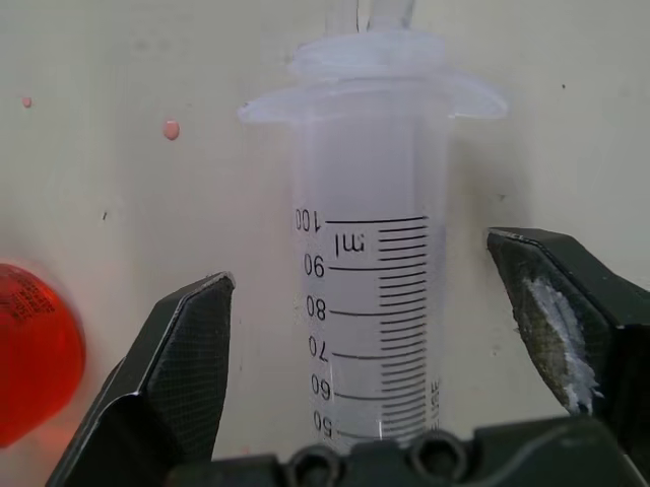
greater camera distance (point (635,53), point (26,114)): point (26,114)
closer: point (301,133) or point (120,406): point (120,406)
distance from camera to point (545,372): 7.7 cm
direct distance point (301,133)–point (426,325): 5.1 cm
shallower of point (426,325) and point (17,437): point (426,325)
